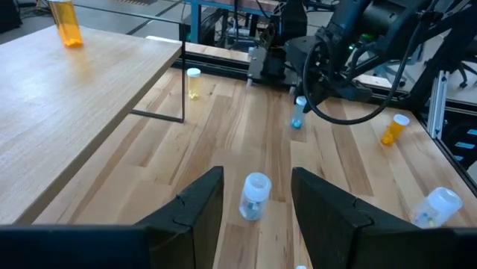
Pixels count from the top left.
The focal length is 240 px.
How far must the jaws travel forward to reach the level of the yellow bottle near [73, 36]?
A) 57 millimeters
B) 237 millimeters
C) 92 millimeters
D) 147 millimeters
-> B
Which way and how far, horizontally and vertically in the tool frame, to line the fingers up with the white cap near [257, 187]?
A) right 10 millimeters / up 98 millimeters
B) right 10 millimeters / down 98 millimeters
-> B
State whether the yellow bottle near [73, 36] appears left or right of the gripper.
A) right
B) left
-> B
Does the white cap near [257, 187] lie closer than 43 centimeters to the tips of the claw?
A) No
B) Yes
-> B
